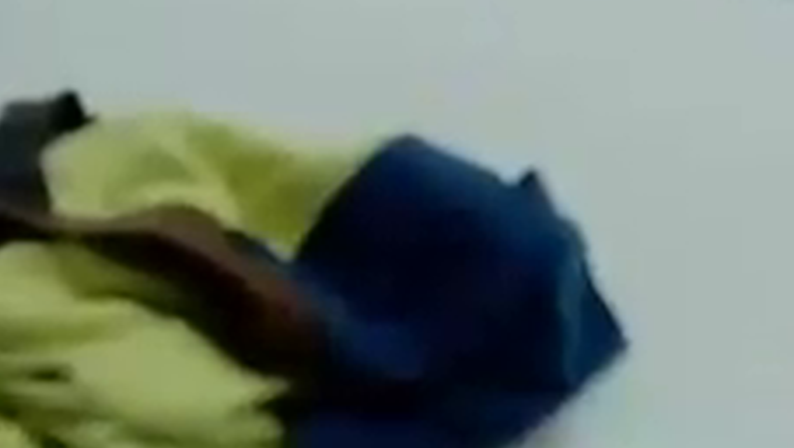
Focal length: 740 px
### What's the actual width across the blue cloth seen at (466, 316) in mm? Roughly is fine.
101 mm

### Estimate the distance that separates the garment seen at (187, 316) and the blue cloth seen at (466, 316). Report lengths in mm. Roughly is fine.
85 mm

